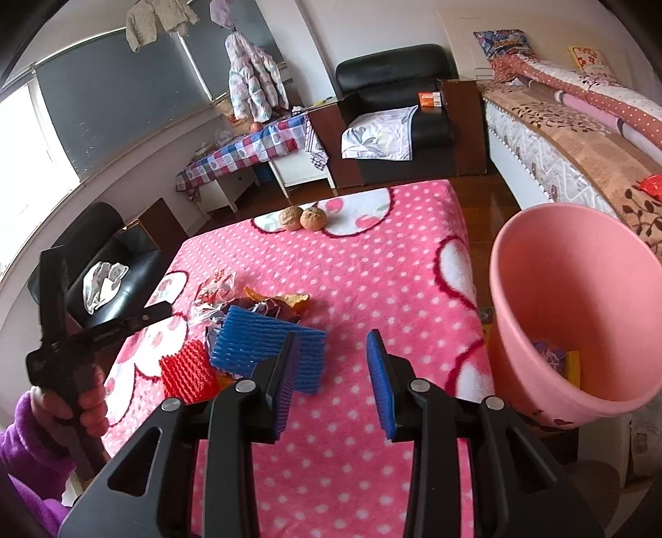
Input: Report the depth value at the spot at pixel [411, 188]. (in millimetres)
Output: 331 millimetres
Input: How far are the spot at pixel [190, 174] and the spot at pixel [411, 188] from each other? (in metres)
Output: 1.946 metres
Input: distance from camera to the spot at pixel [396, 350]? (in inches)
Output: 7.5 inches
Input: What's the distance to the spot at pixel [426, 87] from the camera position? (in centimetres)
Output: 118.9 centimetres
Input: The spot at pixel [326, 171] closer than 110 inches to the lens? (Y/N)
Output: Y
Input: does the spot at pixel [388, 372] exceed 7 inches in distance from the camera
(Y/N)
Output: N
